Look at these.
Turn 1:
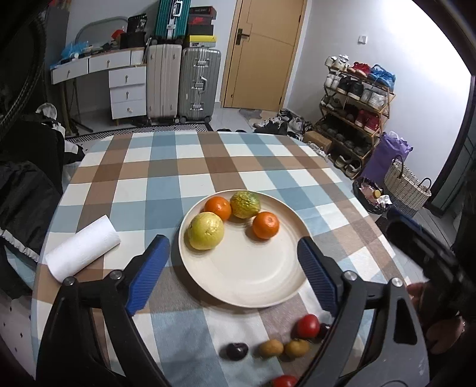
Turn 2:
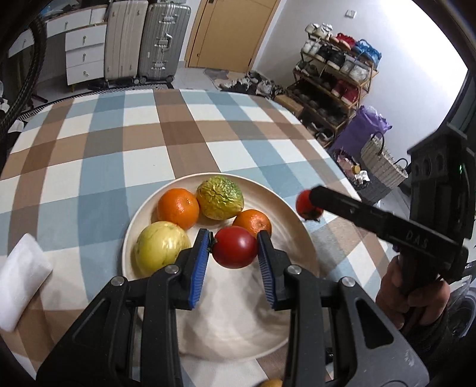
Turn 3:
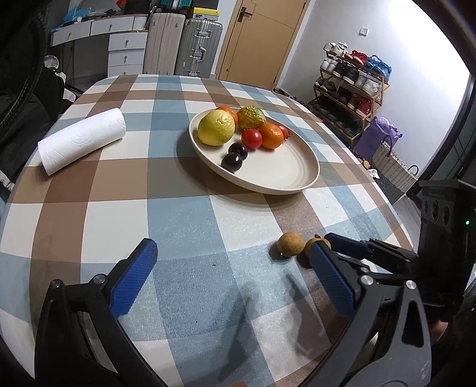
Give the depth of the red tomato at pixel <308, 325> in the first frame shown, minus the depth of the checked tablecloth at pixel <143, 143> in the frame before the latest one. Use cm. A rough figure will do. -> -10
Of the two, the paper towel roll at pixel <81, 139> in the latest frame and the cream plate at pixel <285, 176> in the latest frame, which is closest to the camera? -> paper towel roll
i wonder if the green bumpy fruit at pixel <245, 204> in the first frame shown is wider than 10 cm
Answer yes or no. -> no
